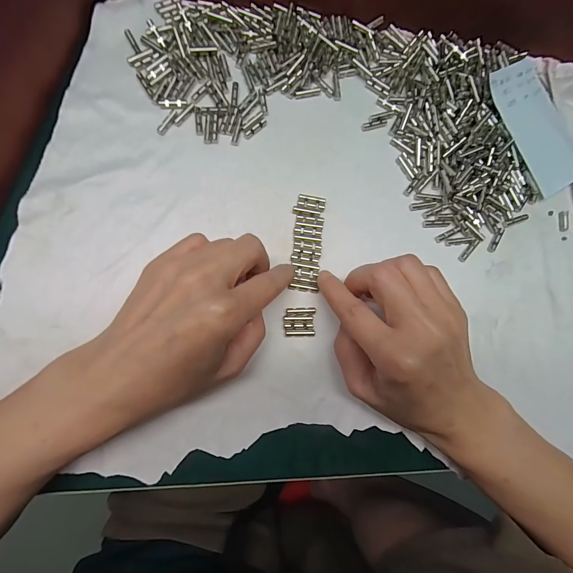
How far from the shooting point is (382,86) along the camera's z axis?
0.802 feet

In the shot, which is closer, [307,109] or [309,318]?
[309,318]

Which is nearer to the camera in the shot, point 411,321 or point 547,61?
point 411,321

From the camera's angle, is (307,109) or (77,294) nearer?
(77,294)

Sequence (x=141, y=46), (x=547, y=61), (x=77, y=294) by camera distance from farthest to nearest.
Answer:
1. (x=547, y=61)
2. (x=141, y=46)
3. (x=77, y=294)

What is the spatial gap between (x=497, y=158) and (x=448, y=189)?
0.048 metres

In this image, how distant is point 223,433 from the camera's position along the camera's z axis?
0.652 ft

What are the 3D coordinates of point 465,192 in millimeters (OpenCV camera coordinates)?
(135, -71, 234)

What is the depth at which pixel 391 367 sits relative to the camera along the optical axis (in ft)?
0.523

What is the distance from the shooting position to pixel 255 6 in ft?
0.775

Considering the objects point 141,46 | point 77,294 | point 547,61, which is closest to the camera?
point 77,294

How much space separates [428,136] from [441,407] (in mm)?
196

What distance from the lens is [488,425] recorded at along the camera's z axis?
183 mm

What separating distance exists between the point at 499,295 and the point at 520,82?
6.76 inches

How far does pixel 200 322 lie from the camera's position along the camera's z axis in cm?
14.4

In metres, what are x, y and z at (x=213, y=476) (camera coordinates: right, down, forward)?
(-0.046, 0.119, 0.195)

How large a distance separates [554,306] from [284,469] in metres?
0.233

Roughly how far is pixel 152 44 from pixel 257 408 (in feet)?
0.892

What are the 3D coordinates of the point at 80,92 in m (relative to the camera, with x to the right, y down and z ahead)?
(-0.147, -0.139, 0.222)

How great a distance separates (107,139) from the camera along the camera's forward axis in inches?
8.68

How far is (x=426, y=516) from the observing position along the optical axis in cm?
23.0

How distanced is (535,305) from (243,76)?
0.922 ft

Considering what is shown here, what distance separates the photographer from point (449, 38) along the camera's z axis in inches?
9.72
